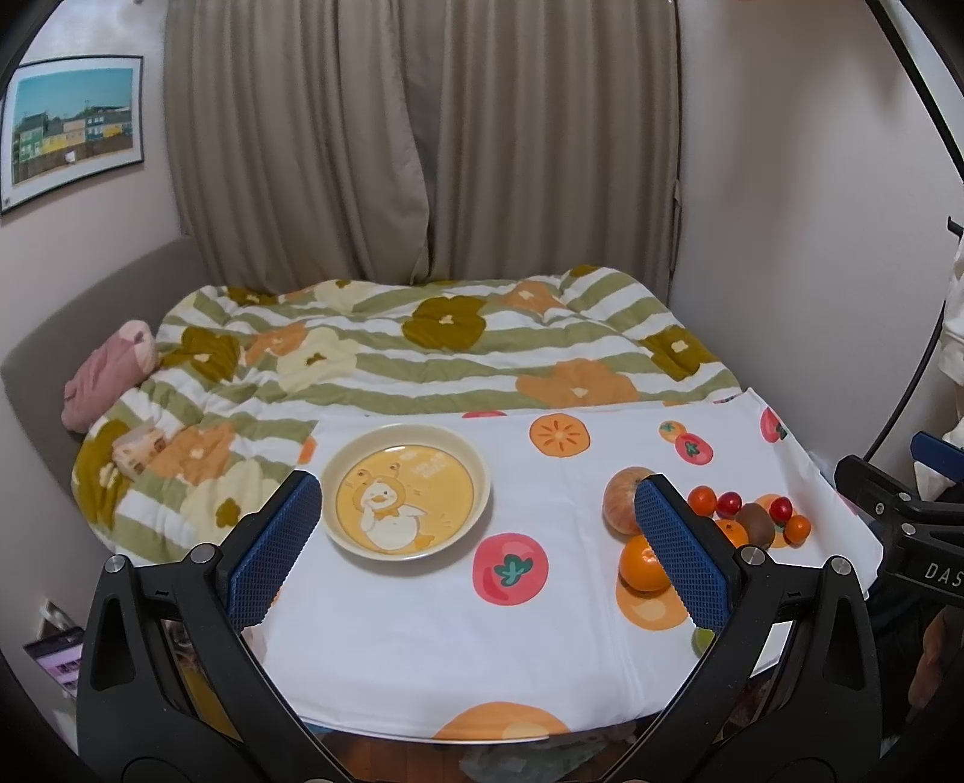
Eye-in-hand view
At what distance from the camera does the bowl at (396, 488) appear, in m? approx. 0.414 meters
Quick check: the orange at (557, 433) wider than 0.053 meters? yes
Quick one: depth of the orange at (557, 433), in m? approx. 0.495 meters
